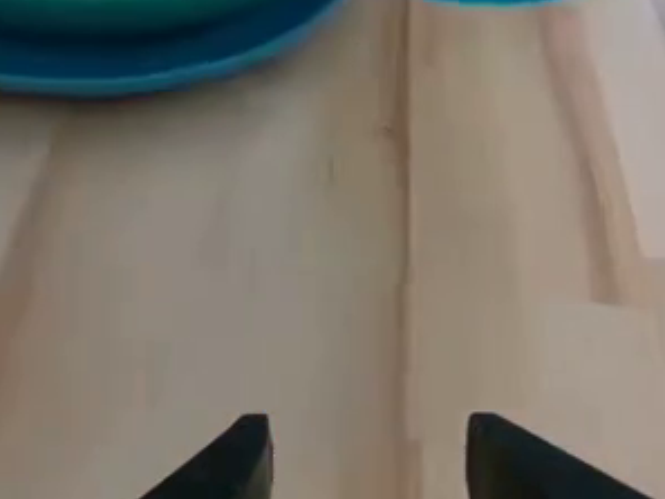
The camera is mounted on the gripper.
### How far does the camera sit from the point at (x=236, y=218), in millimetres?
Looks like 264 millimetres.

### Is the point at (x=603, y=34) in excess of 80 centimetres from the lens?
No.

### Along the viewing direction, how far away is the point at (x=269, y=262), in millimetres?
Its depth is about 253 millimetres.

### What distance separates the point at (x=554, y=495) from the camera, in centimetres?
Approximately 7.7 centimetres.

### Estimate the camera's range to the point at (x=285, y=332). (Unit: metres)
Estimated at 0.236 metres.

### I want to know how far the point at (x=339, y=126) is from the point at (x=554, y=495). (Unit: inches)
That's roughly 9.5 inches.

